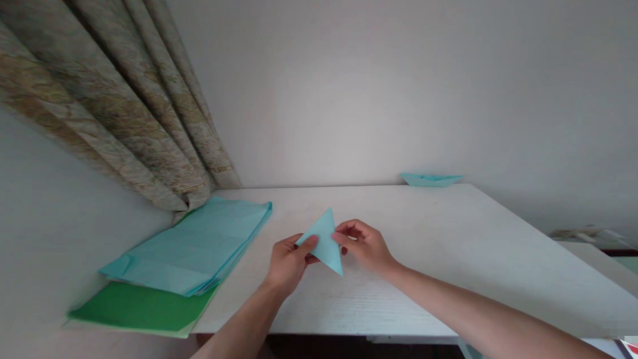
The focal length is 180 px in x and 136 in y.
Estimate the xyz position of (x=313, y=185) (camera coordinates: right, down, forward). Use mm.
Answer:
(-21, 33, 696)

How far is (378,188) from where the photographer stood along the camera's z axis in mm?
605

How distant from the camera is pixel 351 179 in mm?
642

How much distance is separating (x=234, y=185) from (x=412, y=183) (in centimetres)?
61.5

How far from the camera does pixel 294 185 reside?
714 millimetres

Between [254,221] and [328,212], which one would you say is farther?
[254,221]

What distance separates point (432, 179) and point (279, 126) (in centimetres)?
60.3

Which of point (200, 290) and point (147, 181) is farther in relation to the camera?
point (147, 181)

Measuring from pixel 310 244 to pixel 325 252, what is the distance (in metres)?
0.03

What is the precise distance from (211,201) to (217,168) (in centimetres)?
13.5

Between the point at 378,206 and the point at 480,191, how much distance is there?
34.5 cm

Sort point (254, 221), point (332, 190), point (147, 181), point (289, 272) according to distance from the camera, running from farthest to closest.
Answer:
point (332, 190), point (254, 221), point (147, 181), point (289, 272)

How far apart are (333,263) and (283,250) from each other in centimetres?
8.9

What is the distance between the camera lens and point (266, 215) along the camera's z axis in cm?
48.5

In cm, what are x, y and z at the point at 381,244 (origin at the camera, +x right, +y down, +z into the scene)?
(10.3, 14.2, 28.4)

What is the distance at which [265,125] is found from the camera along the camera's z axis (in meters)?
0.68

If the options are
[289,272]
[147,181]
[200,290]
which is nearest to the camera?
[289,272]

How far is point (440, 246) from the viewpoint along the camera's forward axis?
36.2 cm

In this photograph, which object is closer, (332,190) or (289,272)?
(289,272)

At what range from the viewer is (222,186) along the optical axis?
2.029 feet

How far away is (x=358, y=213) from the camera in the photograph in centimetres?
46.4

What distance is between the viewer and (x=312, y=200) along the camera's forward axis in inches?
21.84

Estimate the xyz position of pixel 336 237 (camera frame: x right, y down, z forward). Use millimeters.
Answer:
(30, 134, 306)
